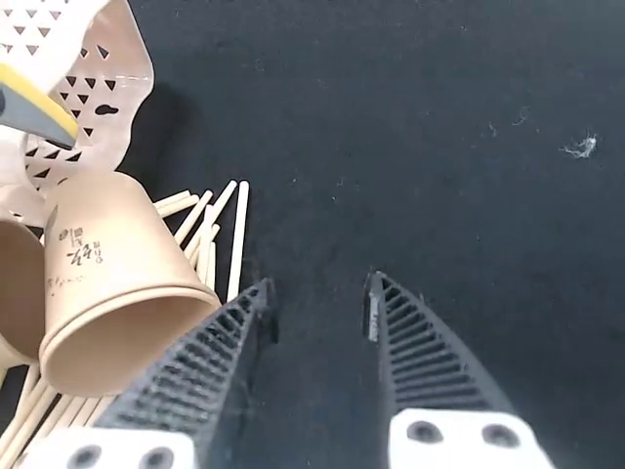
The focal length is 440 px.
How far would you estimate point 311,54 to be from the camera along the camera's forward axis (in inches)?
13.09

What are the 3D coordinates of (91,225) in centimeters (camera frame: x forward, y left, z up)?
(19.6, 9.5, 0.1)

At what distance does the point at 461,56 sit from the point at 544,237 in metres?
0.152

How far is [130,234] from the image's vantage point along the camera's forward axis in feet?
0.639

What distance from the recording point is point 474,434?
77mm

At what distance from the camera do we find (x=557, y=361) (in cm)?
22.6

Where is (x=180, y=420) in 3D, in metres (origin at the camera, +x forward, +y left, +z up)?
(0.085, 0.024, -0.037)

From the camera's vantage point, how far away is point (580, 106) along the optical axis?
0.304 metres

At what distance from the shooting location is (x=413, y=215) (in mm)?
267

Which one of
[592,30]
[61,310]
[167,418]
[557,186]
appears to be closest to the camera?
[167,418]

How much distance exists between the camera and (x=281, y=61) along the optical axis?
0.330 meters

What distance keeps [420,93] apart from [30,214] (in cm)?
25.1

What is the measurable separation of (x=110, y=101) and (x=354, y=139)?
166 mm

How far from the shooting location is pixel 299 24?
348mm

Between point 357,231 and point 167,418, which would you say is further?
point 357,231

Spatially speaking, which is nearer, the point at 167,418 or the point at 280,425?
the point at 167,418

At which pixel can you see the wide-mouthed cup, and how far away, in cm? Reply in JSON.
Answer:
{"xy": [118, 283], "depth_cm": 17.0}
